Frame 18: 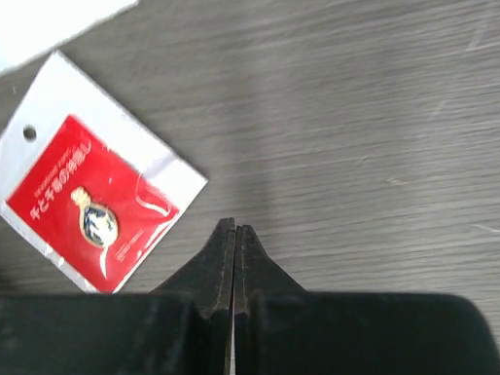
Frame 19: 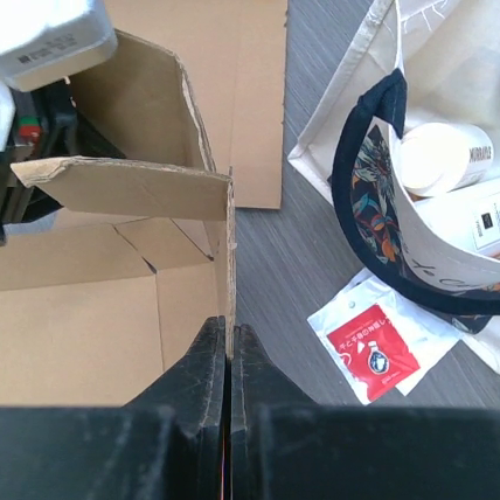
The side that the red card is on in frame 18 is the left.
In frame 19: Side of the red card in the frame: right.
